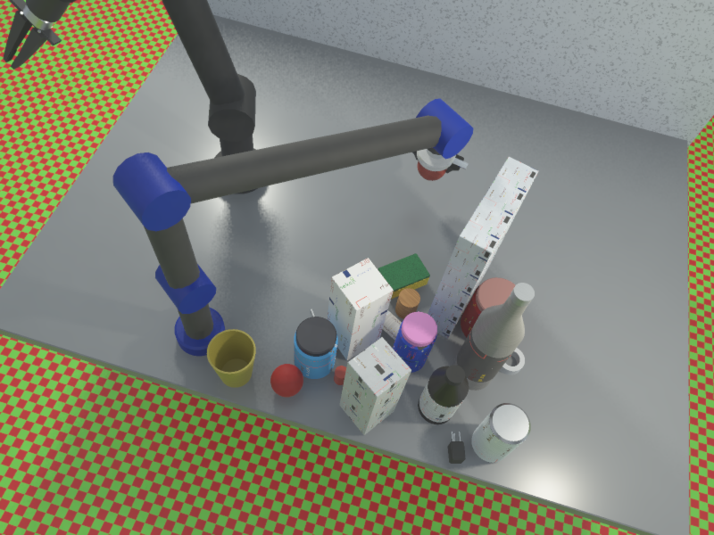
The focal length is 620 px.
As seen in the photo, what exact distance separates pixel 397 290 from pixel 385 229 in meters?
0.163

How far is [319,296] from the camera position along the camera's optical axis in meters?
1.186

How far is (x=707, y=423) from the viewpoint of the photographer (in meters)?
1.762

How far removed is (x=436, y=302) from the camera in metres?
1.087

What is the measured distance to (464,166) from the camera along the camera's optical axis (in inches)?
44.77

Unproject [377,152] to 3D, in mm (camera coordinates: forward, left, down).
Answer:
(904, -29, -170)

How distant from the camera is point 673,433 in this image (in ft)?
3.623

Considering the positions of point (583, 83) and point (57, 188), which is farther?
point (57, 188)

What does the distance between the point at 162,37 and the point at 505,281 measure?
189.0cm

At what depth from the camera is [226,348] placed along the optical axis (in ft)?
3.492

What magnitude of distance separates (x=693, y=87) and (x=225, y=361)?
1.173 m

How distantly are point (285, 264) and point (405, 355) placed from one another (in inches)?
12.48

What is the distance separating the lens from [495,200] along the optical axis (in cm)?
95.6

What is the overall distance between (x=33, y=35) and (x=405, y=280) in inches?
29.44

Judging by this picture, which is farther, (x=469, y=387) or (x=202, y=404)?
(x=202, y=404)

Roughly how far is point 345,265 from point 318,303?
0.103 m

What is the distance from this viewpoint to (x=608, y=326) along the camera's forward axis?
3.960 ft

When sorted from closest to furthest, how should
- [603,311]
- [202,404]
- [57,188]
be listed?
[603,311]
[202,404]
[57,188]

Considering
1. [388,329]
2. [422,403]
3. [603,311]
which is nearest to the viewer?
[422,403]

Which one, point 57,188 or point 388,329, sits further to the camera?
point 57,188

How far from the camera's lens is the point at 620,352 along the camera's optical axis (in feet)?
3.871

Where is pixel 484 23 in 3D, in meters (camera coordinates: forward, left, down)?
(1.391, -0.287, -0.551)

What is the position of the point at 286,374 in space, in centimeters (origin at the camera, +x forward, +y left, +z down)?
(104.0, 11.8, 18.0)
